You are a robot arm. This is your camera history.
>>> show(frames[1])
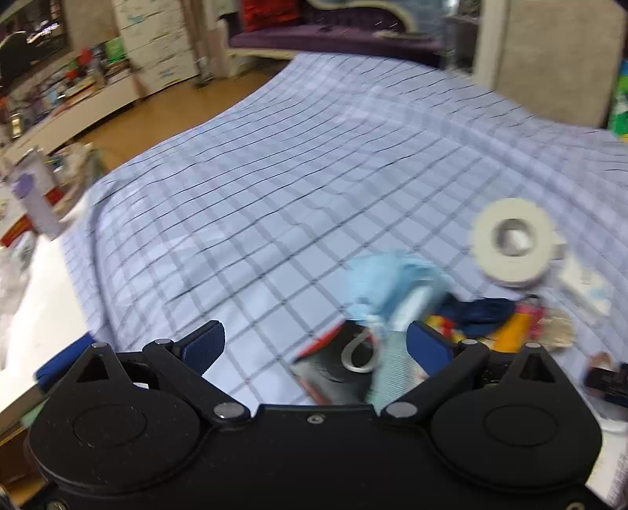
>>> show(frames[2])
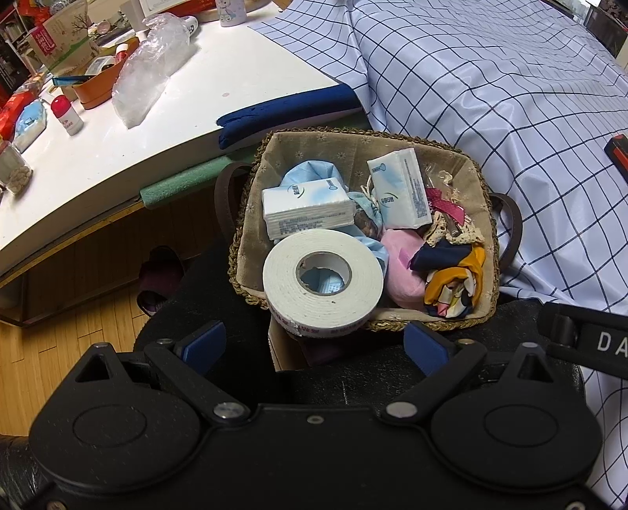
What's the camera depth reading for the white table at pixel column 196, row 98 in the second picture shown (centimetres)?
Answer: 36.4 centimeters
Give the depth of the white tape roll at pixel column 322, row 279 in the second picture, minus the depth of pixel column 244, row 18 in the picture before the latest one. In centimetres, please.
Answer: -126.3 centimeters
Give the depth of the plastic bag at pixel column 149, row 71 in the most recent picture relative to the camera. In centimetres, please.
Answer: 36.6 centimeters
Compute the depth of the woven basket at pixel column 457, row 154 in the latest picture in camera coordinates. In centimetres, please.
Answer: 27.0 centimeters
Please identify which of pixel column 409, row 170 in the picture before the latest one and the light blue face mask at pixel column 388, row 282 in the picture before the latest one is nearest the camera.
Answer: The light blue face mask at pixel column 388, row 282 in the picture before the latest one
